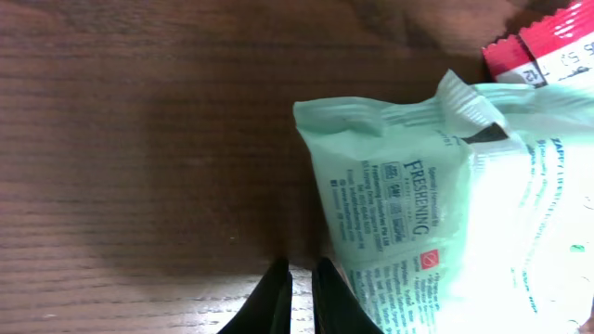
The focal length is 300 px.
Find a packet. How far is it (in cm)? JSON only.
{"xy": [401, 171], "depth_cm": 7.1}
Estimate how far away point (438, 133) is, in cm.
7.3
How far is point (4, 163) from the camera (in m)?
0.083
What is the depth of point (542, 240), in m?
0.079
